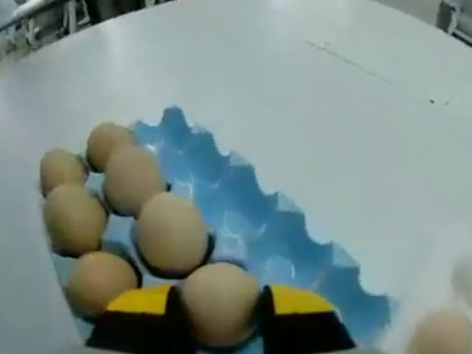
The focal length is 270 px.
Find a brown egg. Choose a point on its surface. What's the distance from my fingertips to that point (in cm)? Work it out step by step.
Where the fingertips would meet: at (243, 271), depth: about 12.8 cm
Brown egg: at (134, 180), depth: about 16.0 cm
Ahead = object depth - fingertip depth = 16.0 - 12.8 = 3.2 cm
Right of the fingertips: about -6.4 cm
Down from the fingertips: about -4.4 cm
Distance = sqrt(ahead^2 + right^2 + down^2) = sqrt(3.2^2 + (-6.4)^2 + (-4.4)^2) = 8.4 cm
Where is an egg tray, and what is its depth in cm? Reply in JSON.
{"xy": [258, 231], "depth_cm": 15.8}
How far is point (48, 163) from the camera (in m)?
0.176
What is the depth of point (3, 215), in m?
0.214
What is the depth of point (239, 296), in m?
0.098
